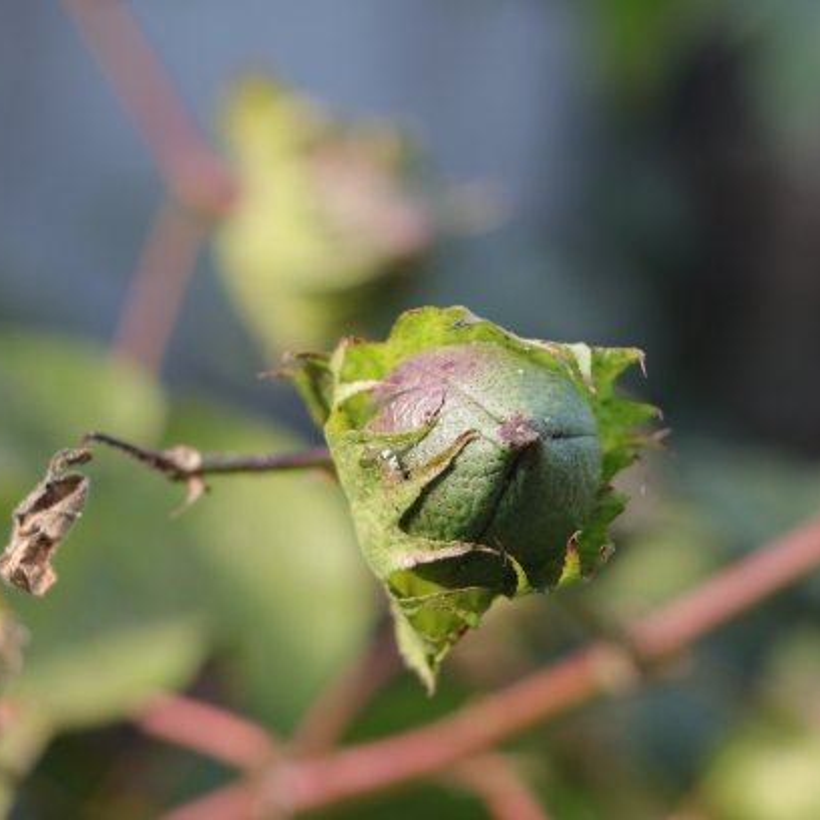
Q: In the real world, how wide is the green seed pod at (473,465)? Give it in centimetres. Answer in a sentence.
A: To grasp the green seed pod at (473,465), the gripper must open about 4.1 centimeters.
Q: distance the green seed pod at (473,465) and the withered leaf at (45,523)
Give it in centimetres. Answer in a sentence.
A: The 3D distance between the green seed pod at (473,465) and the withered leaf at (45,523) comes to 4.8 centimeters.
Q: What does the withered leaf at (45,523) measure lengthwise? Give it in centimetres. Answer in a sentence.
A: At full length, the withered leaf at (45,523) measures close to 1.7 centimeters.
